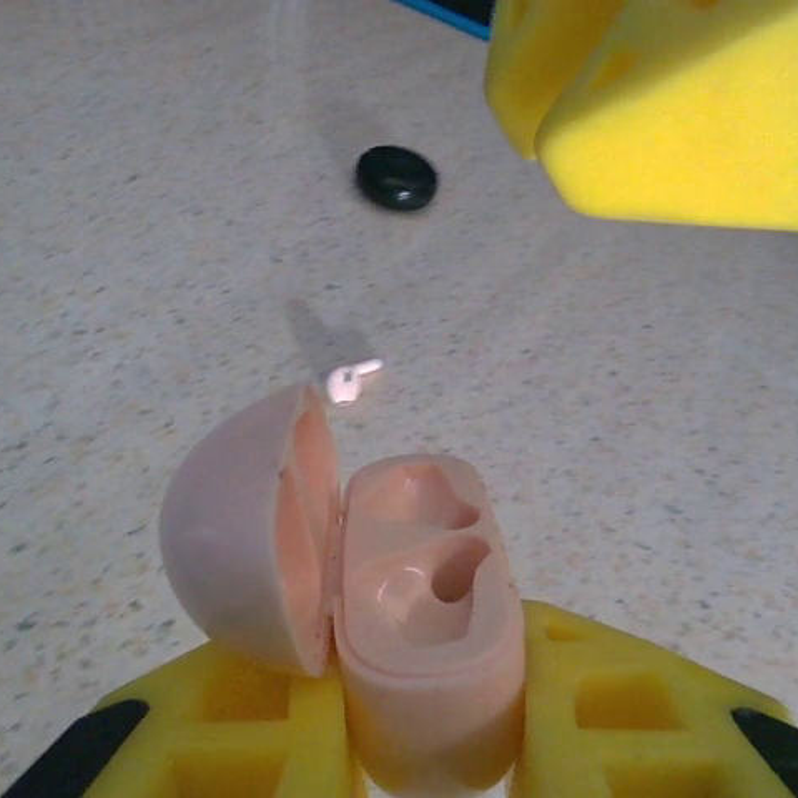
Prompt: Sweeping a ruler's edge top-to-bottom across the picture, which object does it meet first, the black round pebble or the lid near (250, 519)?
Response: The black round pebble.

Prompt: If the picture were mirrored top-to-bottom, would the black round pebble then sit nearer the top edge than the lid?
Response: No.

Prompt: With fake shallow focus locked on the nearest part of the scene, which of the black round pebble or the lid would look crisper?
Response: The lid.

